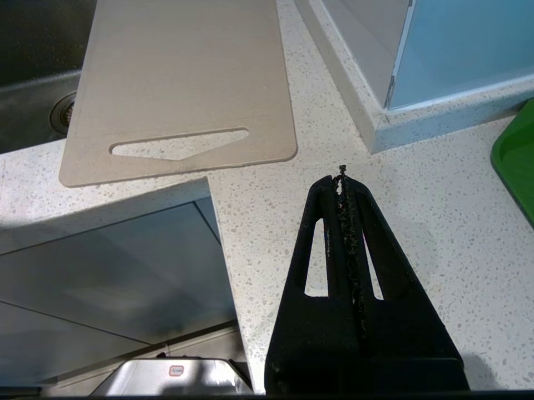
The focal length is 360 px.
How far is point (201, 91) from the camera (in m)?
0.39
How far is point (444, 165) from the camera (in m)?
0.35
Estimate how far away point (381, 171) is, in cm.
34.4
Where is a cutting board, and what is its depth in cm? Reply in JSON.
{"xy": [184, 78], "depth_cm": 40.3}
